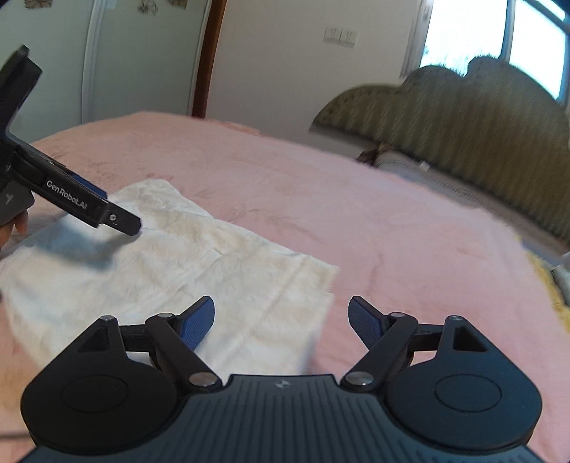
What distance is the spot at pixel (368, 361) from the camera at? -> 6.6 centimetres
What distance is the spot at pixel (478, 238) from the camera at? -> 46.9 centimetres
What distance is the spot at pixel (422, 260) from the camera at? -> 35.0 centimetres
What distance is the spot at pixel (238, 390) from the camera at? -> 5.4 centimetres
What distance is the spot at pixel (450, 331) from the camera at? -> 7.5 centimetres
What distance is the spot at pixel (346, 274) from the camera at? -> 29.3 centimetres
